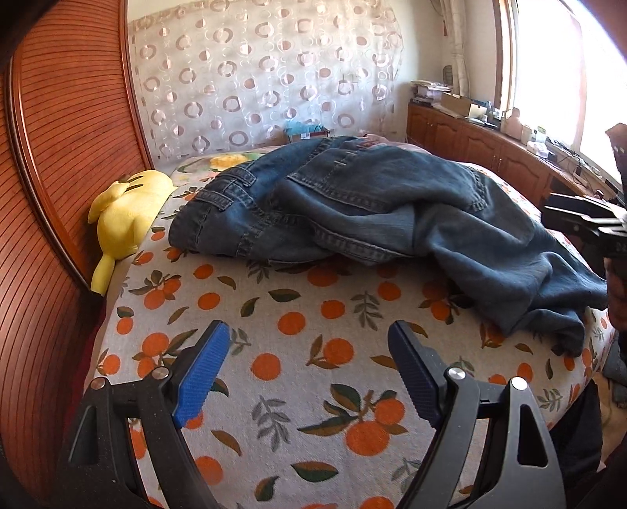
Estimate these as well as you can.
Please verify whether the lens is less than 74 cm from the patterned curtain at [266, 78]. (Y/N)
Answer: N.
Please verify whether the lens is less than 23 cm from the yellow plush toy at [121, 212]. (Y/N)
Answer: N.
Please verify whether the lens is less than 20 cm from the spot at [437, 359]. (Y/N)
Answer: Y.
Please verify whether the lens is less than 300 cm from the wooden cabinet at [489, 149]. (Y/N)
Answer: Y.
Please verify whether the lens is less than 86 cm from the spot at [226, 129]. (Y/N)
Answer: N.
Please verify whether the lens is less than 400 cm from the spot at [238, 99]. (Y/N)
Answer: Y.
